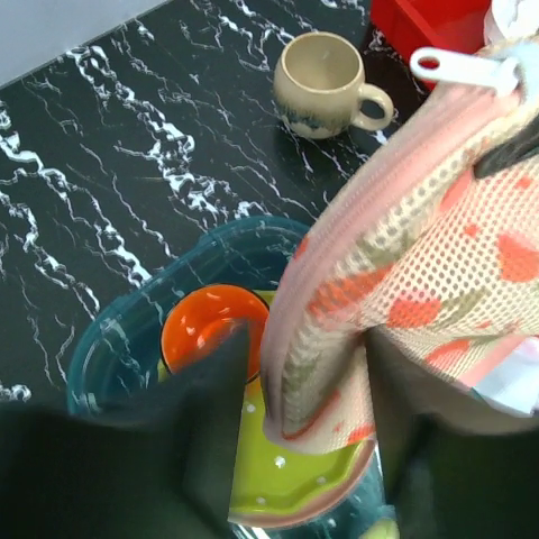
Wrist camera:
To extend this photo's scene beyond the gripper, continuing away from the orange cup at column 200, row 320, should I add canvas on the left or right edge? Right.
If the orange cup at column 200, row 320 were nudged slightly leftward in the image, would it get farther sideways from the beige cup at column 308, row 98? Yes.
